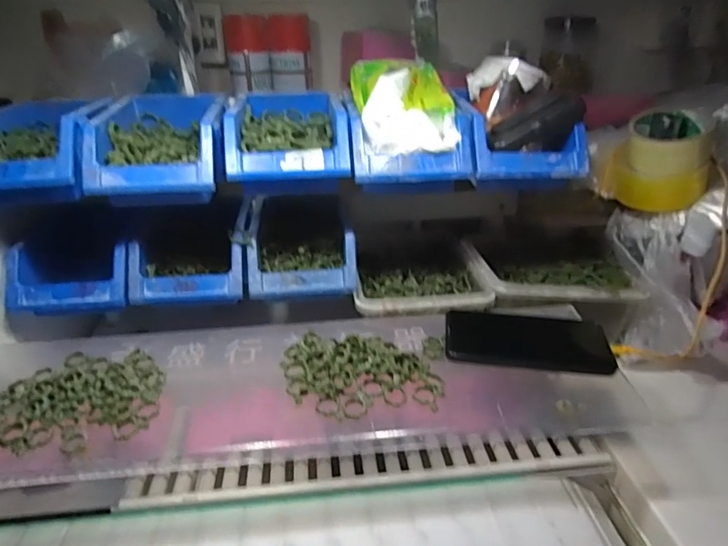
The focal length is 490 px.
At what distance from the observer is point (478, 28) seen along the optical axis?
0.881 metres

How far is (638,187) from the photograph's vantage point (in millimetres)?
591

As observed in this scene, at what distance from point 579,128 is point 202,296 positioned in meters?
0.445

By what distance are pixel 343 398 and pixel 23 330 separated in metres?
0.425

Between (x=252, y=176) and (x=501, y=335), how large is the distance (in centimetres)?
45.2

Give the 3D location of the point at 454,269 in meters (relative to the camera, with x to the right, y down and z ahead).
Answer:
(0.120, -0.005, 0.652)

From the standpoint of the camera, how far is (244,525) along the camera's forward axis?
1.431 ft

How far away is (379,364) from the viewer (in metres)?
0.458

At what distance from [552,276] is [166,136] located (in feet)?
1.634

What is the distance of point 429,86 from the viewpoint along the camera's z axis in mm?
578

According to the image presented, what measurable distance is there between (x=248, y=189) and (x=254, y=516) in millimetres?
399

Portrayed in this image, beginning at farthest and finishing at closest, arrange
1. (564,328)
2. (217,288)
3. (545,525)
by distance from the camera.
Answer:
(564,328), (217,288), (545,525)

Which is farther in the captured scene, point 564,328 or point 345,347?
point 564,328

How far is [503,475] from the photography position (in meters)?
0.486

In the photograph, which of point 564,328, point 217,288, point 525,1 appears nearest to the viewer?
point 217,288

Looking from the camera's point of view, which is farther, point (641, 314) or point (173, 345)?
point (641, 314)

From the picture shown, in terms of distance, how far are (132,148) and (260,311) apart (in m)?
0.329

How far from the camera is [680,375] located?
0.625 meters

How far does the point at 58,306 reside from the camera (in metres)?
0.531

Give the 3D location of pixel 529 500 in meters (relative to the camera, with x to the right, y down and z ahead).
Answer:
(0.155, 0.212, 0.461)

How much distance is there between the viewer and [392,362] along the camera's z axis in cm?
46.4

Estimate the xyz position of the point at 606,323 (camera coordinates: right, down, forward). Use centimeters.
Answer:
(30.9, 6.4, 62.8)
